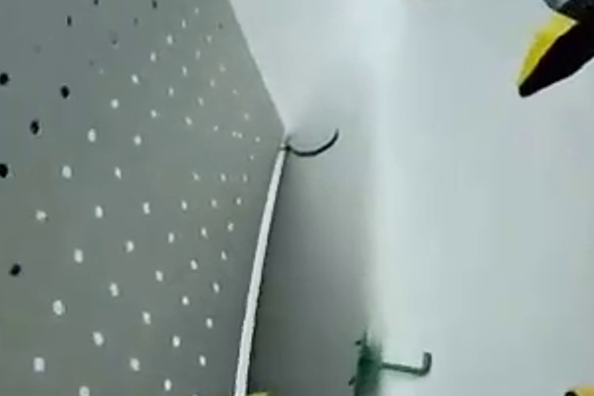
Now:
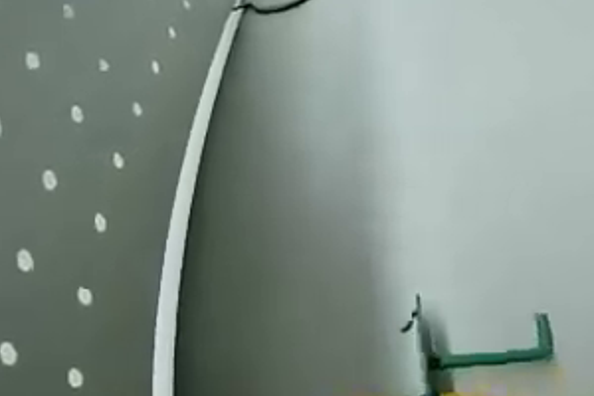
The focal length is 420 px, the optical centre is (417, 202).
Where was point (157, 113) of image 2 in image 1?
[241, 228]
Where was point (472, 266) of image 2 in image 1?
[413, 316]
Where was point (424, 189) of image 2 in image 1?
[392, 275]
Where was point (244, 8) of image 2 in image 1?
[286, 150]
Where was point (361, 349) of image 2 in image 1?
[352, 357]
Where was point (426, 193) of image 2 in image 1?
[393, 277]
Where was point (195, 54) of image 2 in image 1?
[258, 188]
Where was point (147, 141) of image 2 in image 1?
[236, 245]
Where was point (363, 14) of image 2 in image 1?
[365, 160]
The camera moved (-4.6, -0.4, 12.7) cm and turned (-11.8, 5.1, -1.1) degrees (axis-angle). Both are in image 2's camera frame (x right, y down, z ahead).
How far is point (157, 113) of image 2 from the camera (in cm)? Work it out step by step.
Match in image 1: (241, 228)
Lens distortion: too large to triangulate
Estimated depth ≈ 15.0 cm
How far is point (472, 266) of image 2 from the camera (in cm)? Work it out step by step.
Match in image 1: (413, 316)
Lens distortion: small
Corrected for the turn = (413, 316) rotated by (11.8, -5.1, 1.1) degrees = (375, 227)
Shift in x = 375 - 472 = -97 px
Pixels from centre = 375 - 417 = -42 px
Depth = (focal length × move right - pixels from centre × move ahead) / shift = (420 × (-4.6) - (-42) × 12.7) / (-97) = (-1932 - (-533.4)) / (-97) = -1398.6 / (-97) = 14.4 cm
